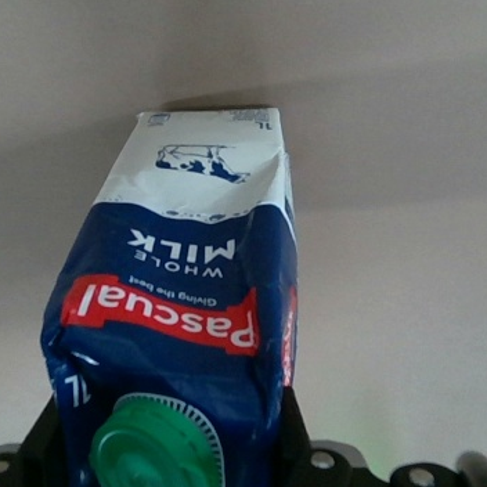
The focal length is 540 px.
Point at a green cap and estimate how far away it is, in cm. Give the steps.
Location: (157, 464)
Edges: (90, 455), (223, 476)
Apparent size = √((223 − 90)² + (476 − 455)²) = 135 px
True size ≈ 3.1 cm
Depth = focal length × true size / apparent size = 540 × 3.1 / 135 = 12.4 cm
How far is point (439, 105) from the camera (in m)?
0.28
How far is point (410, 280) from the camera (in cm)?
34.7
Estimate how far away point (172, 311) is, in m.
0.14
